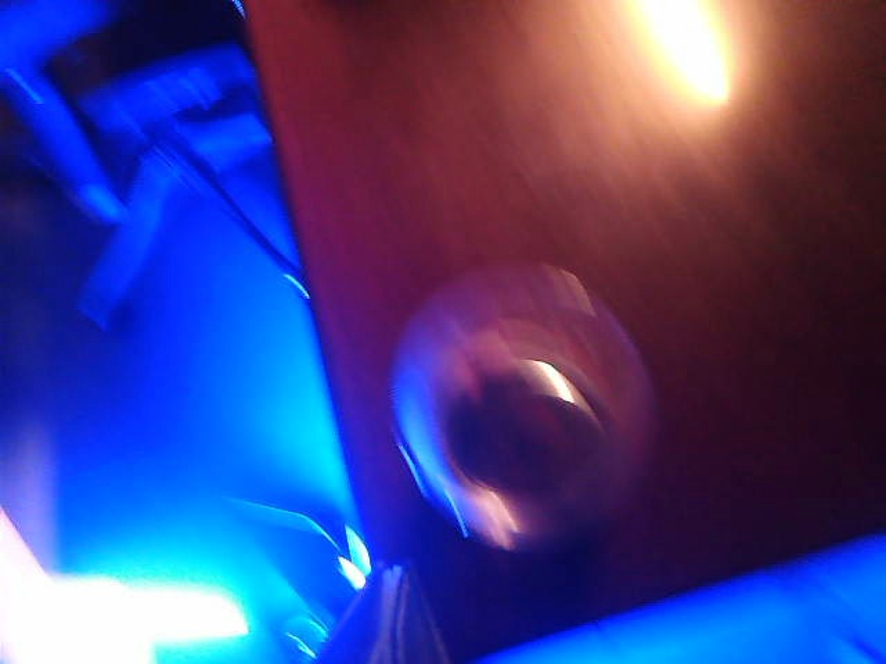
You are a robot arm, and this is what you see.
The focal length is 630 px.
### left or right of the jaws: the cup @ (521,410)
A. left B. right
B. right

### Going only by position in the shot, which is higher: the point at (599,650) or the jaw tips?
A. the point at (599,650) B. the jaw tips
B. the jaw tips

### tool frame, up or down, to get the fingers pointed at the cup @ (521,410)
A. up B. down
B. down

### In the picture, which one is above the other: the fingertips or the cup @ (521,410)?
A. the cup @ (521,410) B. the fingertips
A. the cup @ (521,410)

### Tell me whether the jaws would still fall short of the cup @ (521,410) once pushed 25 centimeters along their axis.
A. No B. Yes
A. No

